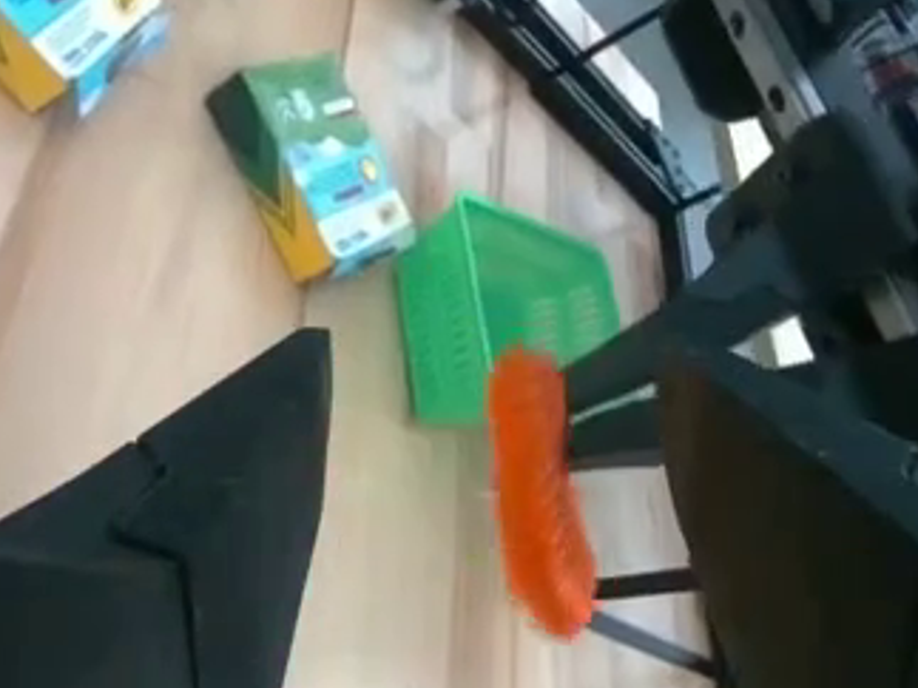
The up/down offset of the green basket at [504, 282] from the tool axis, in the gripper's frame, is 18 centimetres down.
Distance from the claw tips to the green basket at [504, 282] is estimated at 44 centimetres.
